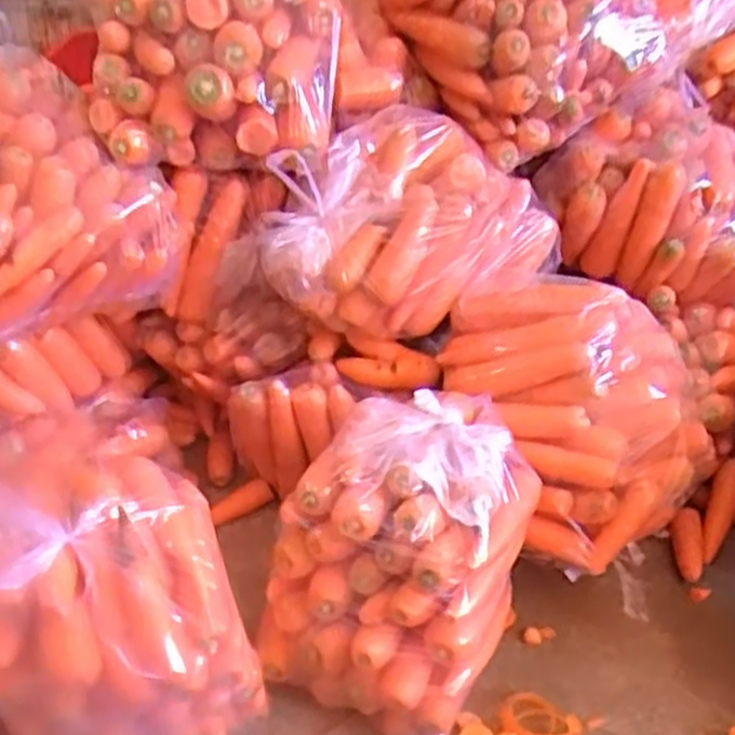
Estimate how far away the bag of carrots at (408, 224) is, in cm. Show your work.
Edges: (347, 129), (529, 279)
True size ≈ 28.5 cm
Size in the image = √((529 − 347)² + (279 − 129)²) = 236 px
Focal length ≈ 870 px
Depth = focal length × true size / size in the image = 870 × 28.5 / 236 = 105.1 cm
